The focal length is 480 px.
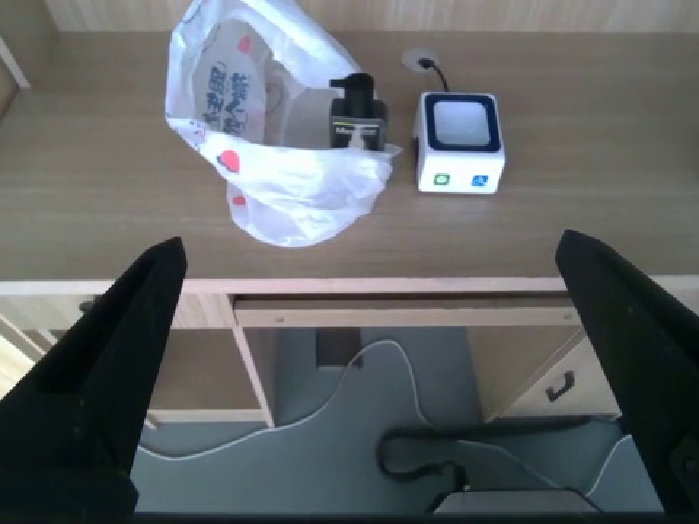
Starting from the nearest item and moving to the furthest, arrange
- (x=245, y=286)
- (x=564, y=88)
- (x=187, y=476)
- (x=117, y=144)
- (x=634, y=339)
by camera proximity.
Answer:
1. (x=634, y=339)
2. (x=245, y=286)
3. (x=117, y=144)
4. (x=564, y=88)
5. (x=187, y=476)

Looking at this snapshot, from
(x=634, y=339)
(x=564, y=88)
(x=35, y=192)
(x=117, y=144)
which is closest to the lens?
(x=634, y=339)

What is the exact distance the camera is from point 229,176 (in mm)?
526

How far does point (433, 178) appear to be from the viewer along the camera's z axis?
1.916 feet

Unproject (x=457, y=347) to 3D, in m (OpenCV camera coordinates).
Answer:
(0.280, 0.224, 1.272)

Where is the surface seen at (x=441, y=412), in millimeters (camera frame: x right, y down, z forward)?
(221, 365, 1170)

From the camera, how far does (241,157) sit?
0.50 metres

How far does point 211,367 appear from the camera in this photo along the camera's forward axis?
1087 millimetres

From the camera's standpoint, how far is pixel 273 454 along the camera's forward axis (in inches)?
42.88

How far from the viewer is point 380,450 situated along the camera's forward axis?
1109 millimetres

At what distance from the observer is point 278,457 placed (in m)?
1.09

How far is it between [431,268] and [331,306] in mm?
140

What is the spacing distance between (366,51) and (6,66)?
1.713 ft

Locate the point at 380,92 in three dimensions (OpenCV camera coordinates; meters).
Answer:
(0.045, -0.247, 0.713)

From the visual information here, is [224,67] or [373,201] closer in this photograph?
[373,201]

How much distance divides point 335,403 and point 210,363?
1.034 feet

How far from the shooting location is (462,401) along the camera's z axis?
1.19 meters

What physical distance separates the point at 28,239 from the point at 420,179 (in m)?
0.46

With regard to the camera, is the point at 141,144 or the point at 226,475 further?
the point at 226,475

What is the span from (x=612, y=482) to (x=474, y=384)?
359 mm

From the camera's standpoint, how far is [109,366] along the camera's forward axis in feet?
0.29

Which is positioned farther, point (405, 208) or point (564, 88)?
point (564, 88)

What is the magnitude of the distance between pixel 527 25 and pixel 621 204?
37.5cm
